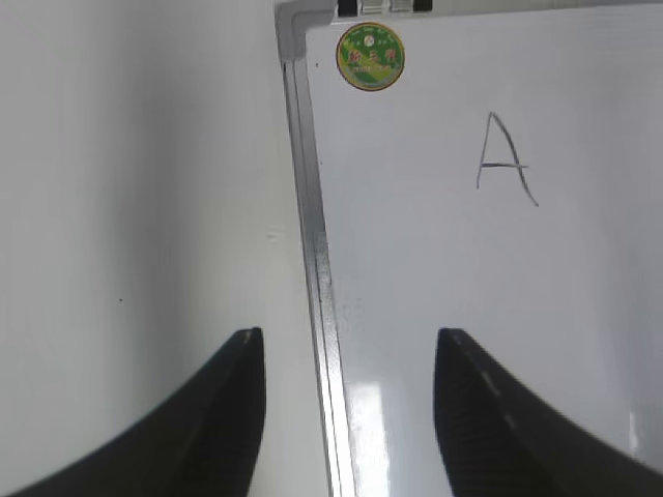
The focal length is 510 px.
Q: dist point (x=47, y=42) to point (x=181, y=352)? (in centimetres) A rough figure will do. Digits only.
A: 25
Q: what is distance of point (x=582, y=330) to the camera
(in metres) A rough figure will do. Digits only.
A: 0.41
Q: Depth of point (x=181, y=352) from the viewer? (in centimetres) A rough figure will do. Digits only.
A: 38
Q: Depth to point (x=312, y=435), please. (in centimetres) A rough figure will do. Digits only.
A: 39
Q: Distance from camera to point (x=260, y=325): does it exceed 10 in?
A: yes
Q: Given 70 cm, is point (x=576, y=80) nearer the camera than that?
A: yes
